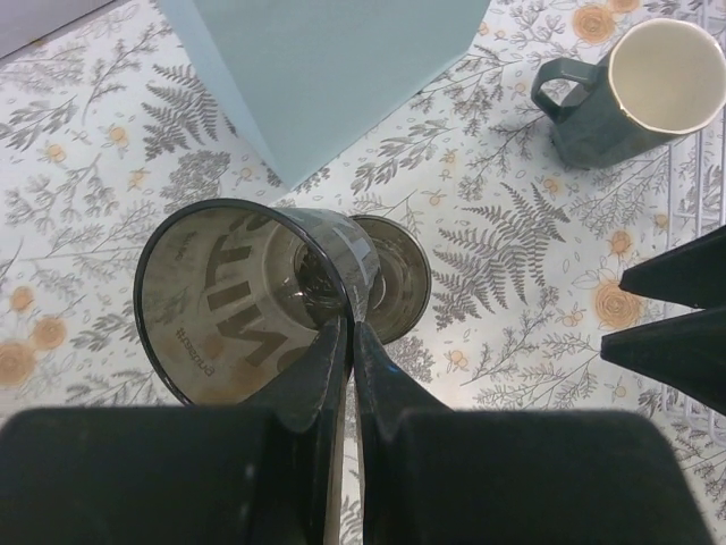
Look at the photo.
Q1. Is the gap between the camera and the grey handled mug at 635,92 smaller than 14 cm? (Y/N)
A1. N

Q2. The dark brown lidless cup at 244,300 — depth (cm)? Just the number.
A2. 22.1

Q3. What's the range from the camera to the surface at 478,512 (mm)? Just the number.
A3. 29

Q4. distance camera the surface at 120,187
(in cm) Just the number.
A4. 39.4

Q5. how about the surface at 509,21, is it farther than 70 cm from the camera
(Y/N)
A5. N

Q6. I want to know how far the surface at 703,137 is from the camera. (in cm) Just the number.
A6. 41.0

